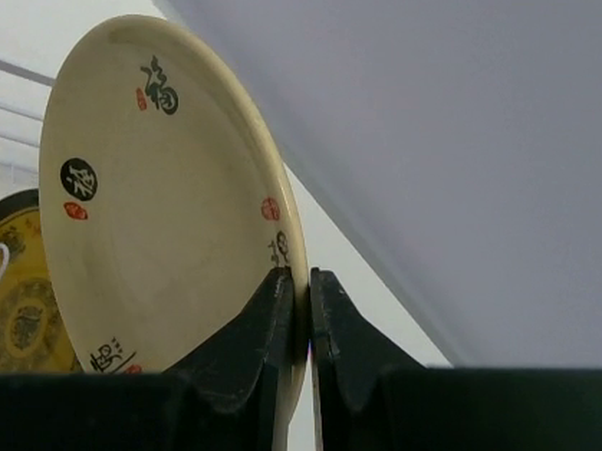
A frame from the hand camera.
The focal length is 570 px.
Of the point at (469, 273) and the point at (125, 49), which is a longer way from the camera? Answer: The point at (469, 273), by depth.
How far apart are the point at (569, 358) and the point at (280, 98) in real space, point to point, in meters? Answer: Looks like 0.471 m.
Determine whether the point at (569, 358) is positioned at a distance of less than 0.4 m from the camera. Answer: no
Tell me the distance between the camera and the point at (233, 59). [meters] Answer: That's 0.599 m.
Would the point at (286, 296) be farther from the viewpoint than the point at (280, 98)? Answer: no
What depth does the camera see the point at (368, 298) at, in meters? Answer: I'd estimate 0.653 m.
